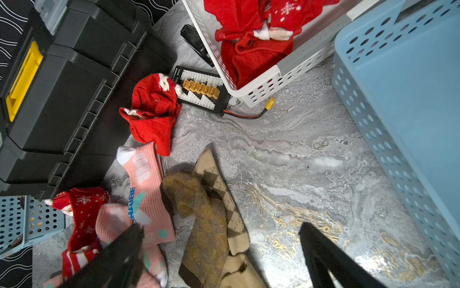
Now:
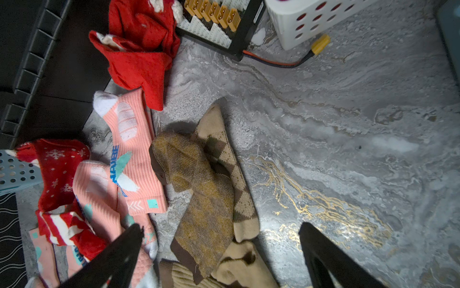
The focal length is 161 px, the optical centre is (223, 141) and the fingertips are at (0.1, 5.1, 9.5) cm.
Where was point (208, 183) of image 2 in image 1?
[206, 207]
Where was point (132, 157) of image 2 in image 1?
[146, 195]
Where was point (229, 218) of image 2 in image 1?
[224, 234]
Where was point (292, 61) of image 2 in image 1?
[256, 114]
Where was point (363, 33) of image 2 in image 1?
[295, 95]
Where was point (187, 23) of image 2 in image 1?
[185, 95]
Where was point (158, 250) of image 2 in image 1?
[168, 279]
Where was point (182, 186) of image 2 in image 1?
[186, 212]
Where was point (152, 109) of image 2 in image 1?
[161, 155]
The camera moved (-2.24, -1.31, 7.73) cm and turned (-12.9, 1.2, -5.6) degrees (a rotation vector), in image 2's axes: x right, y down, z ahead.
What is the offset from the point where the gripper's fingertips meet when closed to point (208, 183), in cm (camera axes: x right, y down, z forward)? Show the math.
Same point in image 1: (206, 207)
Lens distortion: small, but non-square pixels can throw off triangulation
Estimated depth ≈ 19.7 cm
Right of the camera ≈ -1.8 cm
Down from the camera ≈ 4.8 cm
Offset = (right, down, depth) - fingertips = (-1.8, 4.8, 19.7) - (0.1, 5.1, 9.5) = (-1.9, -0.3, 10.2) cm
Between the fingers? no
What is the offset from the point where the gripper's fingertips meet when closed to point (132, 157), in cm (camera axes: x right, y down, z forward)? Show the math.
Same point in image 1: (146, 195)
Lens distortion: small
Corrected for the turn = (146, 195) rotated by (12.9, -1.2, 5.6) degrees = (142, 150)
Shift in x = 142 - 132 = 10 px
Pixels from centre = 142 - 223 = -81 px
Depth = (focal length · move right - pixels from centre · move ahead) / shift = (161 · (-2.24) - (-81) · 7.73) / 10 = (-360.64 - (-626.13)) / 10 = 265.49 / 10 = 26.5 cm
Right of the camera ≈ -15.0 cm
Down from the camera ≈ 2.4 cm
Offset = (right, down, depth) - fingertips = (-15.0, 2.4, 26.5) - (0.1, 5.1, 9.5) = (-15.1, -2.7, 17.0) cm
Between the fingers? no
